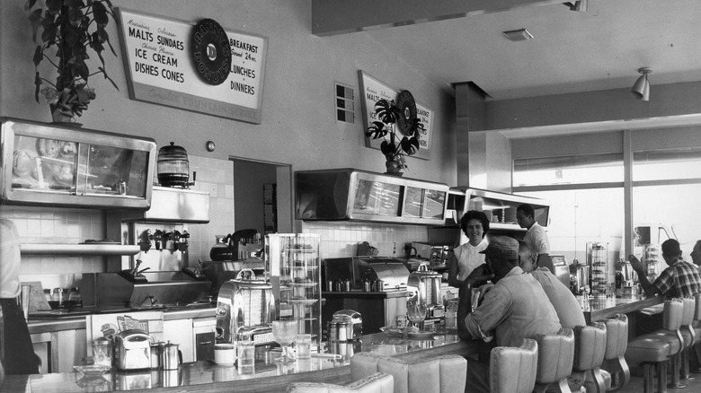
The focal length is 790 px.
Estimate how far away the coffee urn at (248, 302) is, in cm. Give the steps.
Endpoints: (252, 271), (253, 340)
Actual size ~ 32.7 cm
Size in pixels = sqrt((253 - 252)**2 + (340 - 271)**2) = 69 px
Distance = focal length * actual size / size in pixels = 790 * 32.7 / 69 = 374.4 cm
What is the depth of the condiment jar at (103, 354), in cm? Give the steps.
Endpoints: (102, 337), (102, 366)
Actual size ~ 11.9 cm
Size in pixels = 366 - 337 = 29 px
Distance = focal length * actual size / size in pixels = 790 * 11.9 / 29 = 324.2 cm
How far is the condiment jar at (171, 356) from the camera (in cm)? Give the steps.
Endpoints: (169, 342), (169, 370)
Actual size ~ 11.7 cm
Size in pixels = 370 - 342 = 28 px
Distance = focal length * actual size / size in pixels = 790 * 11.7 / 28 = 330.1 cm
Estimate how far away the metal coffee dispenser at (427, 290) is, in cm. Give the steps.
Endpoints: (424, 262), (426, 318)
Actual size ~ 36.9 cm
Size in pixels = sqrt((426 - 424)**2 + (318 - 262)**2) = 56 px
Distance = focal length * actual size / size in pixels = 790 * 36.9 / 56 = 520.6 cm
